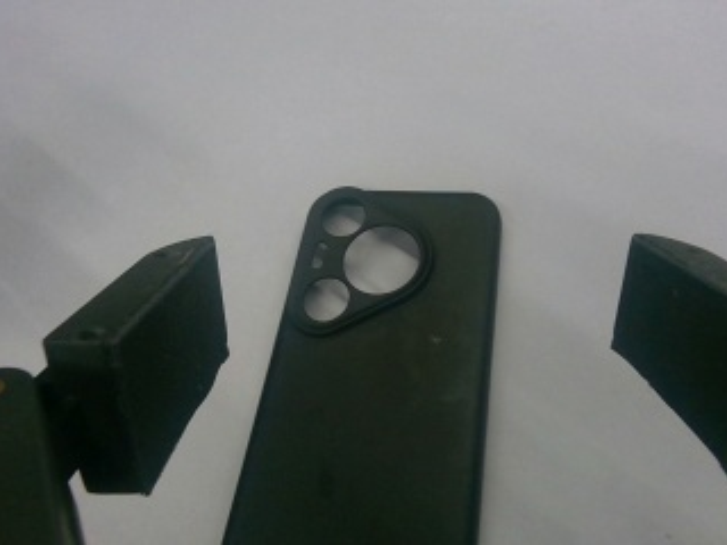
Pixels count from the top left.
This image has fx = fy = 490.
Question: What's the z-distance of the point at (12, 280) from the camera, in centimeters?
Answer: About 24.1 centimeters

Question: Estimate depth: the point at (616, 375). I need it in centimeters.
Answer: About 15.2 centimeters

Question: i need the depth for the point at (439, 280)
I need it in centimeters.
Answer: About 17.2 centimeters

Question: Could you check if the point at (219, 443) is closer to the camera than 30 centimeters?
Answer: Yep

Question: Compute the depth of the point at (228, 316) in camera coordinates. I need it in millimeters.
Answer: About 200 millimeters

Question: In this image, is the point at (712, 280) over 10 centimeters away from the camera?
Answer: Nope

